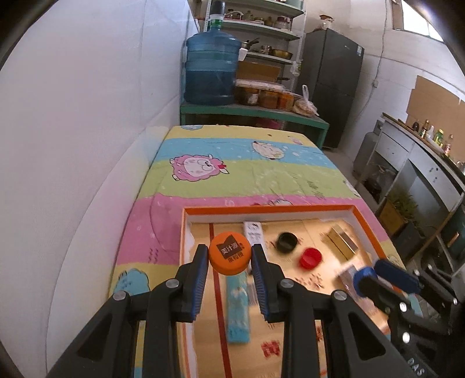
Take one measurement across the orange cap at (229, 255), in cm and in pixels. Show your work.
True span ≈ 3.1 cm
Endpoints: (229, 231), (229, 275)
Span in the image = 275 - 231 = 44 px
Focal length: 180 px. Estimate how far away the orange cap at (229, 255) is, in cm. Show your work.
Depth = focal length * true span / span in the image = 180 * 3.1 / 44 = 12.7 cm
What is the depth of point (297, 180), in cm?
36.7
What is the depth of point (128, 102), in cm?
22.5
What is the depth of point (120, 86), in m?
0.185
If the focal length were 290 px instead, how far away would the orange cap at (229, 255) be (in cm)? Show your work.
Depth = focal length * true span / span in the image = 290 * 3.1 / 44 = 20.4 cm
